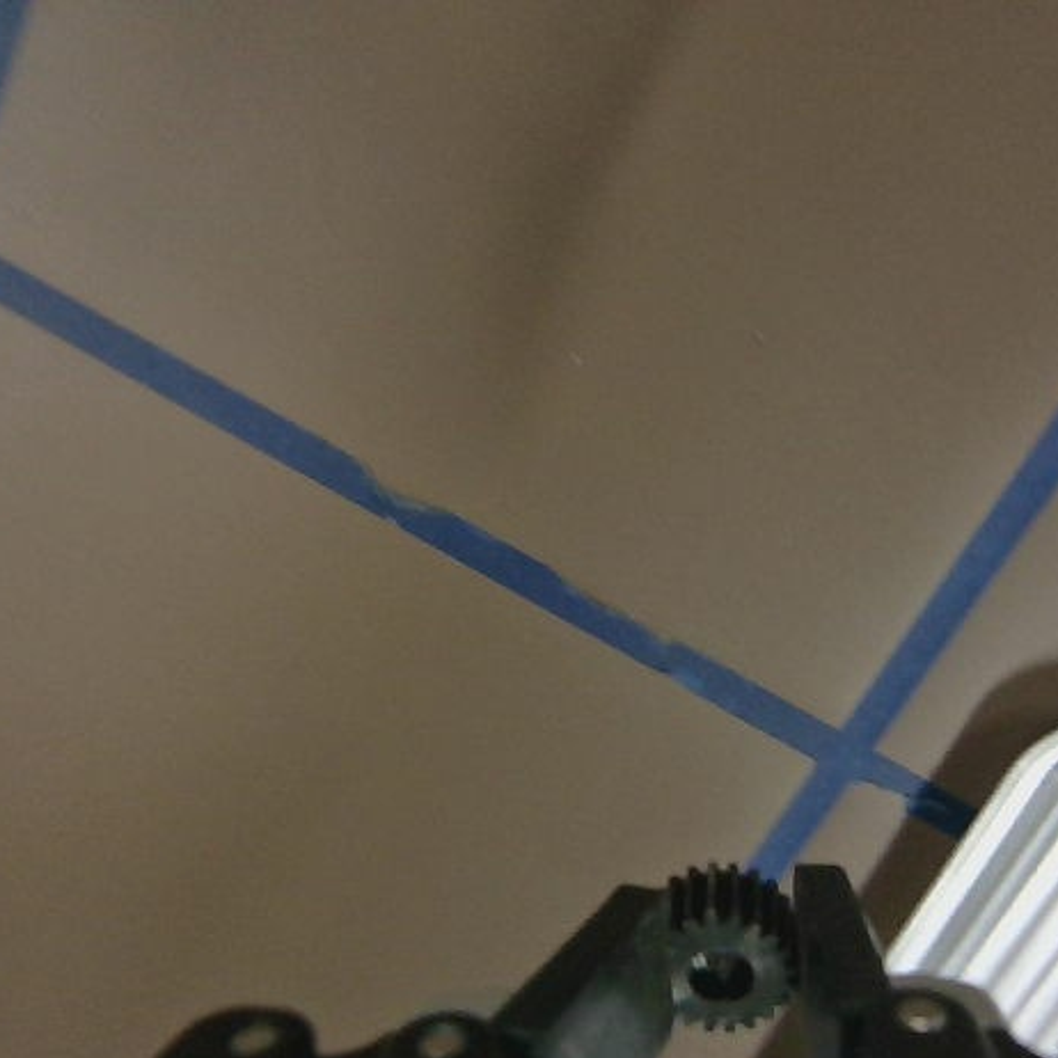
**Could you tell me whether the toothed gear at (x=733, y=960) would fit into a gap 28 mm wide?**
Yes.

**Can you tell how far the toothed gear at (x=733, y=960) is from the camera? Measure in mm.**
Somewhere near 137 mm.

